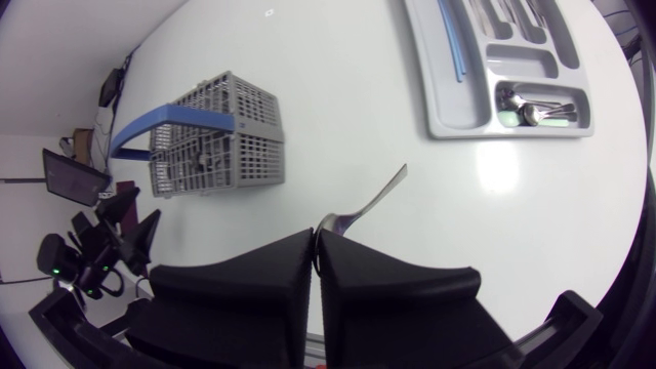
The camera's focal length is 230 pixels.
Tell me whether point (345, 62) is closer to the camera than the organizer near (442, 97). True or false? false
which one closer to camera, the blue strip near (452, 40) or point (270, 77)? blue strip near (452, 40)
Need depth of point (384, 142) from the camera. (in centimetres) Just the number. 30.2
